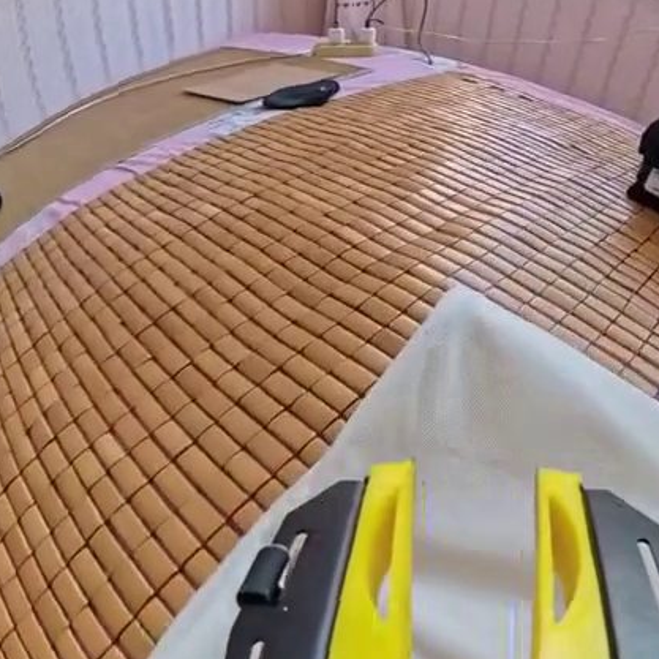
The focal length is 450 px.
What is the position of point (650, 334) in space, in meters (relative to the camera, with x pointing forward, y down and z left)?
(0.388, -0.014, -0.328)

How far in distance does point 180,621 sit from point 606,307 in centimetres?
48.1

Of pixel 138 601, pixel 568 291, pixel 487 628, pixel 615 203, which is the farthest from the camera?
pixel 615 203

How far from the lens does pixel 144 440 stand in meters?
0.373

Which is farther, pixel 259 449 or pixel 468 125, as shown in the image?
pixel 468 125

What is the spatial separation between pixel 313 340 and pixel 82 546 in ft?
0.867

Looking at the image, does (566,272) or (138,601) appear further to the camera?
(566,272)

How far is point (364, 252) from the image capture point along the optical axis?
0.517 m

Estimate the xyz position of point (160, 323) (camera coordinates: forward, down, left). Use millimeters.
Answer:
(477, -14, 179)

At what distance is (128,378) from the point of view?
1.404 feet

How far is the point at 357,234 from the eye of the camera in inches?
21.33

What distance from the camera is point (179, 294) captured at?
0.506 m

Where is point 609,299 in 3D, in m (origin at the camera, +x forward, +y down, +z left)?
(0.426, -0.048, -0.296)

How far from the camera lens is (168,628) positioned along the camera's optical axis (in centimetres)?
24.9

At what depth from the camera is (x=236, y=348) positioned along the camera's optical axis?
43.2 cm

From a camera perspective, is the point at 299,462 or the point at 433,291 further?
the point at 433,291

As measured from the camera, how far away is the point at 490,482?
273mm

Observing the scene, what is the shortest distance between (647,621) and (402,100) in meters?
1.025

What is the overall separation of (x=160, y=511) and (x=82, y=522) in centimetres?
7.6

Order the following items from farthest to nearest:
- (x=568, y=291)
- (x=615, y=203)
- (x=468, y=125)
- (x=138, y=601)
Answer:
(x=468, y=125), (x=615, y=203), (x=568, y=291), (x=138, y=601)

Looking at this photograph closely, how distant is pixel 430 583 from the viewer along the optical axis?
9.23 inches

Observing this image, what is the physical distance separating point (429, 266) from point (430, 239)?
0.056m

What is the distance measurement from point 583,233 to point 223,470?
1.660ft
